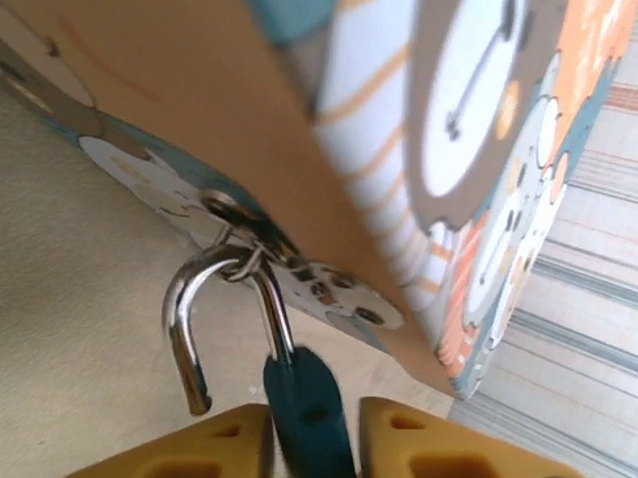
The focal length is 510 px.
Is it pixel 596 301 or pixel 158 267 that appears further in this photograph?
pixel 596 301

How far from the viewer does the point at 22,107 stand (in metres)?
0.085

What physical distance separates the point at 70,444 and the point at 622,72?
71.7cm

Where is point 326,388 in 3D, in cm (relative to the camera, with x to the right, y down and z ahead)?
(0.1, 2.3, 7.9)

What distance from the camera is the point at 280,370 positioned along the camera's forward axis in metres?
0.082

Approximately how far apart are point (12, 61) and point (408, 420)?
7.7 centimetres

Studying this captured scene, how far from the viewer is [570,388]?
60.8 cm

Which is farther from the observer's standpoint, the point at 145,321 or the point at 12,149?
the point at 145,321

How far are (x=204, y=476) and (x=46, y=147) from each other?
64 millimetres

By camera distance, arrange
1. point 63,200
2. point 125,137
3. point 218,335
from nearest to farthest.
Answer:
point 125,137
point 63,200
point 218,335

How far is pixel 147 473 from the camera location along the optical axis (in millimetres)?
70

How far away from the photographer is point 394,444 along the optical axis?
73 millimetres

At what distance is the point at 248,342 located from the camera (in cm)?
17.3

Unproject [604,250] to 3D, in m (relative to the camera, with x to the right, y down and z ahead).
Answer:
(0.340, 0.013, 0.613)

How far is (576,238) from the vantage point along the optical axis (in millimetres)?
628

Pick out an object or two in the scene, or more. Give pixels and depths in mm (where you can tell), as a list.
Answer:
- metal hasp (268,235)
- silver shackle (183,321): 86 mm
- printed box (419,96)

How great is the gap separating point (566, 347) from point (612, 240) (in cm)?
13.8

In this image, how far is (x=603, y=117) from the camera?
0.635 metres
